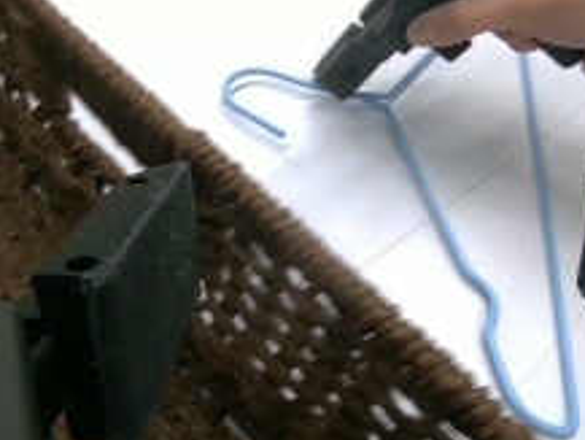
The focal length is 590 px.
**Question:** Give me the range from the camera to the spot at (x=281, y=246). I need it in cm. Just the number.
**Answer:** 15.2

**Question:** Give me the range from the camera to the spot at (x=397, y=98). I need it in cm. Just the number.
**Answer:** 38.2

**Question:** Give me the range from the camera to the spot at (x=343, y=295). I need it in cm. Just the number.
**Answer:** 13.8

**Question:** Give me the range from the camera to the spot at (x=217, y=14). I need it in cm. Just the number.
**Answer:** 42.3

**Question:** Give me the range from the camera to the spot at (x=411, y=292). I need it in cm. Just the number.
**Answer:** 28.1

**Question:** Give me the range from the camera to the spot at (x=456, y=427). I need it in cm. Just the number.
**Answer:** 12.3

